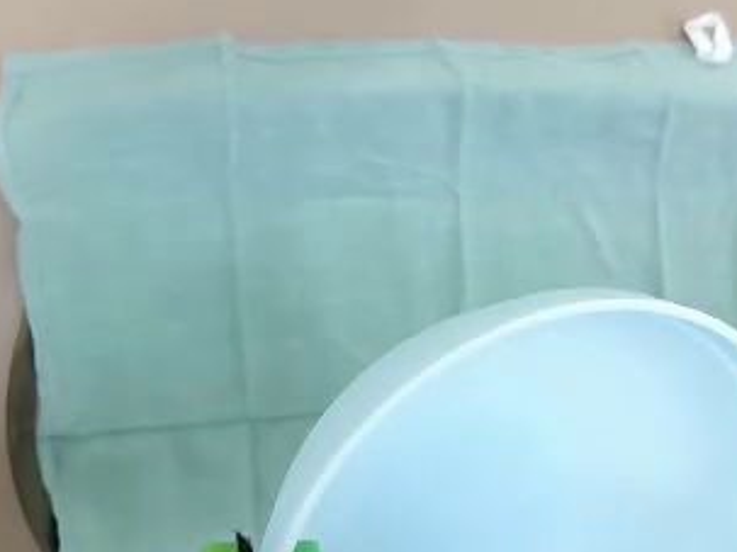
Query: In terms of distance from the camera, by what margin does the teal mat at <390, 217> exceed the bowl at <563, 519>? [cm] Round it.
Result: roughly 23 centimeters
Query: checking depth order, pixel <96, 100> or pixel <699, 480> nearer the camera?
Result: pixel <699, 480>
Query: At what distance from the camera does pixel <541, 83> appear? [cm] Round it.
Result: roughly 41 centimeters
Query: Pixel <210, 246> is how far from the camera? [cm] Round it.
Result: roughly 39 centimeters
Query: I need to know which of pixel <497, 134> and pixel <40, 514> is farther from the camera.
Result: pixel <497, 134>
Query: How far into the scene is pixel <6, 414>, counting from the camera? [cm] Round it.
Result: roughly 37 centimeters
